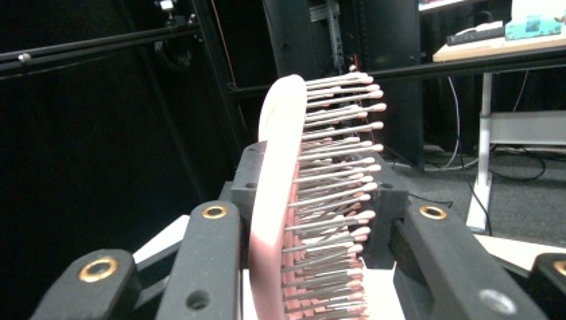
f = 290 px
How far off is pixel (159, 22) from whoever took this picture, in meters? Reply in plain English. Seen from the camera, pixel (159, 22) lies at a depth of 1.17m.
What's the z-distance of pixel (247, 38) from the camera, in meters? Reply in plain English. Pixel (247, 38) lies at roughly 1.30m from the camera.
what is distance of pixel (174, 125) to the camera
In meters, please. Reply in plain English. Looking through the camera, pixel (174, 125) is about 1.28m away.
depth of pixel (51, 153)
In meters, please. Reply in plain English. Pixel (51, 153) sits 0.92m from the camera.
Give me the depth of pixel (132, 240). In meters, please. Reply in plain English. Pixel (132, 240) lies at roughly 1.15m from the camera.
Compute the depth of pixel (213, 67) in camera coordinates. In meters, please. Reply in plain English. The photo places pixel (213, 67) at a depth of 1.31m.
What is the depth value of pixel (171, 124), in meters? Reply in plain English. The distance from the camera to pixel (171, 124) comes out to 1.27m.
